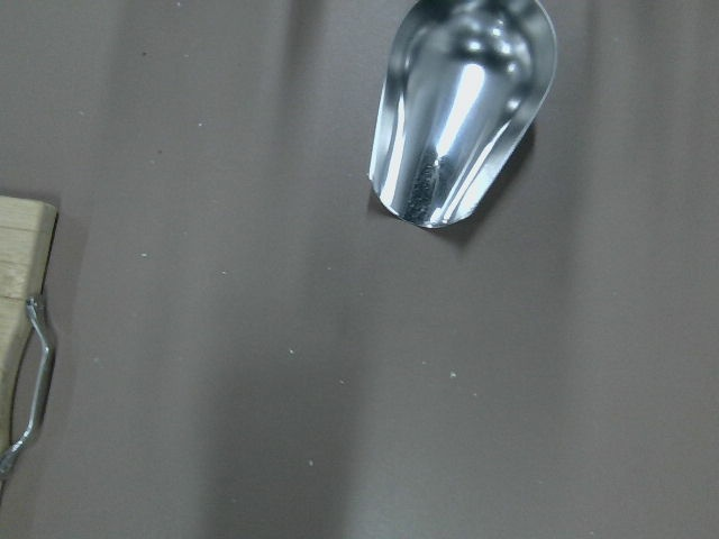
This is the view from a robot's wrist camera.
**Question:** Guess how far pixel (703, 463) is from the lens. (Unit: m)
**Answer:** 0.307

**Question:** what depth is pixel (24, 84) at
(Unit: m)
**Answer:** 0.366

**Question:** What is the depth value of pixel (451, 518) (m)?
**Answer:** 0.313

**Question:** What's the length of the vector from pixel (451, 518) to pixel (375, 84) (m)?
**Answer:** 0.280

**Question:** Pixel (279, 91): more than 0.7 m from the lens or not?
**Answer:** No

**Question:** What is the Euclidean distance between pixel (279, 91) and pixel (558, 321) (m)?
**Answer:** 0.237

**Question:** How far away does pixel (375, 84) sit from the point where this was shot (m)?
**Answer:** 0.349

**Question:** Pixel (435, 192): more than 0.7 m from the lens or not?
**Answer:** No

